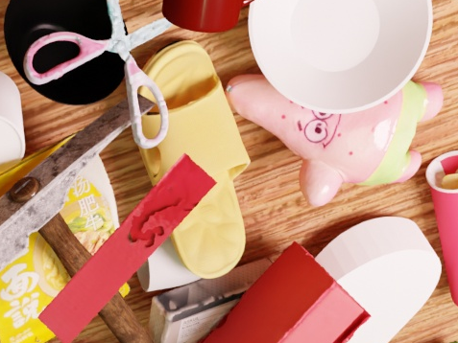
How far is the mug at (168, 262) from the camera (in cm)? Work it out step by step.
Opposite edges: (141, 287), (180, 258)
Actual span ~ 5.7 cm
Span in the image = sqrt((180 - 141)**2 + (287 - 258)**2) = 49 px
Focal length ~ 880 px
Distance from the camera = focal length * actual span / span in the image = 880 * 5.7 / 49 = 102.4 cm
